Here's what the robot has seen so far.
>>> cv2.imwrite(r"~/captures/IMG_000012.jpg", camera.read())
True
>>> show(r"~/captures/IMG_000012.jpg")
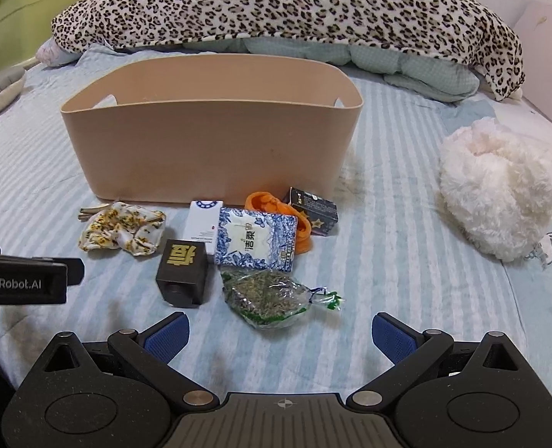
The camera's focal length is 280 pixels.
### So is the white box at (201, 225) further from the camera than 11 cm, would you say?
Yep

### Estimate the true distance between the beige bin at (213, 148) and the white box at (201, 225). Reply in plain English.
It's about 6.8 cm.

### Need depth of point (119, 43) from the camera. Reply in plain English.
About 69.3 cm from the camera.

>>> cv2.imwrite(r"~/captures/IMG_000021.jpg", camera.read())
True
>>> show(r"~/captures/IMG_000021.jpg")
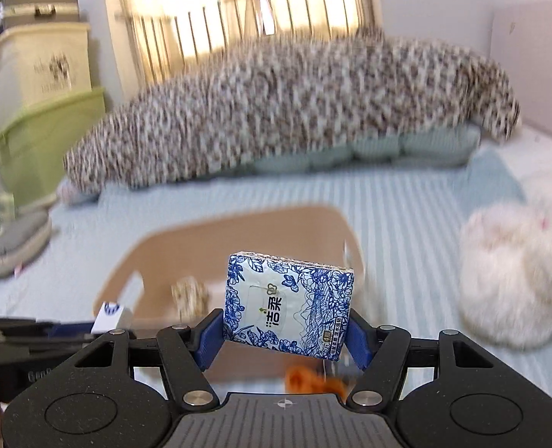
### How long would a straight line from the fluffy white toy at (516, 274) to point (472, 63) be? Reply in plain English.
About 61.8 cm.

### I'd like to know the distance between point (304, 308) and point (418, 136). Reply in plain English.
That's roughly 70.5 cm.

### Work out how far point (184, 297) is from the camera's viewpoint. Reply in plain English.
40.5 cm.

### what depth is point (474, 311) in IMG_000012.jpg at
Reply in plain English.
That's 22.4 cm.

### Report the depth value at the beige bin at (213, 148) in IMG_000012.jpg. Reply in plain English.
22.9 cm or so.

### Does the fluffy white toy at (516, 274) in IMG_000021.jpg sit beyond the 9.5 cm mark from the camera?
Yep

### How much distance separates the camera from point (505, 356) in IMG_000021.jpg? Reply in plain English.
22.7 cm.

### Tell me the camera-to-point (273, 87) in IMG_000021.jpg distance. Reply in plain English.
69.6 cm from the camera.

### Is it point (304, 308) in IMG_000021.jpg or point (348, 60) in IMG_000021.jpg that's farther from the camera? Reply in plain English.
That would be point (348, 60) in IMG_000021.jpg.

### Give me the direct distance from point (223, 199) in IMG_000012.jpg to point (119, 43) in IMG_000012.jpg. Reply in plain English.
It comes to 84.4 cm.

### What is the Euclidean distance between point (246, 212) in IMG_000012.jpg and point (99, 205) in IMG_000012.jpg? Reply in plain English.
17.3 cm

